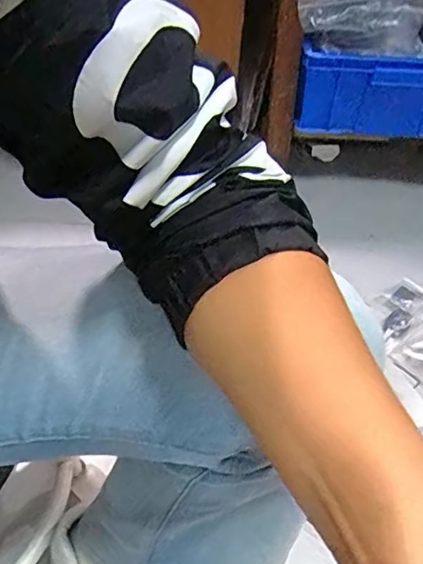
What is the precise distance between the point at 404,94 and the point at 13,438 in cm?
88.9

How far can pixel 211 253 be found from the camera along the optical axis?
0.240m

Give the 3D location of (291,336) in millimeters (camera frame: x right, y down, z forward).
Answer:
(31, 21, 212)

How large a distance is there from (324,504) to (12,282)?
25.7 cm

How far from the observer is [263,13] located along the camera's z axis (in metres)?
0.951

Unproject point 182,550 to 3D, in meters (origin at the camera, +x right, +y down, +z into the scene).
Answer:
(-0.023, 0.211, 0.420)

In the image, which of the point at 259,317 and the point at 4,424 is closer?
the point at 259,317

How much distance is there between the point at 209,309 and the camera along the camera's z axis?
0.770 ft

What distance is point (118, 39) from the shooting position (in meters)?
0.209

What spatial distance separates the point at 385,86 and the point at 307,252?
819mm

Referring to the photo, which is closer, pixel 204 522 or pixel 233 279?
pixel 233 279

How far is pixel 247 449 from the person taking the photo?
30.1 cm

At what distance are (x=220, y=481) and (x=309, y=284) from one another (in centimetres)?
15.6

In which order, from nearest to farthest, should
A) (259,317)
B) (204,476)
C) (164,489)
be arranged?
(259,317) → (204,476) → (164,489)

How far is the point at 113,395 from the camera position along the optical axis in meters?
0.311

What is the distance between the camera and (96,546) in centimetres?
47.9

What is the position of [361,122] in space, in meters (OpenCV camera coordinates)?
(0.277, -0.294, 1.008)

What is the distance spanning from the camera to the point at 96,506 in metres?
0.458

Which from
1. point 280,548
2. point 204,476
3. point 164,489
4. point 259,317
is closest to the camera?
point 259,317

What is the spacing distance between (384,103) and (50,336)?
0.832m

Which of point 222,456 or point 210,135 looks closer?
point 210,135

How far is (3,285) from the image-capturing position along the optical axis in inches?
14.18

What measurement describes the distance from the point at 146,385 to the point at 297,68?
80.2 cm
